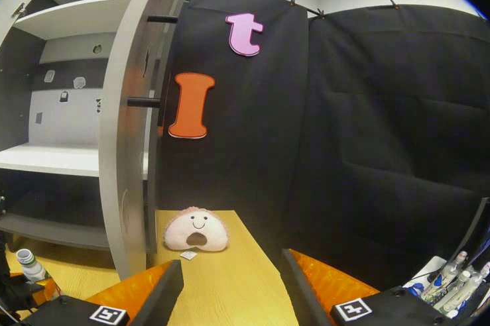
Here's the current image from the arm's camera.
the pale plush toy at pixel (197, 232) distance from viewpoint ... 649 mm
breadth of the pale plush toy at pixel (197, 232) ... 203 mm
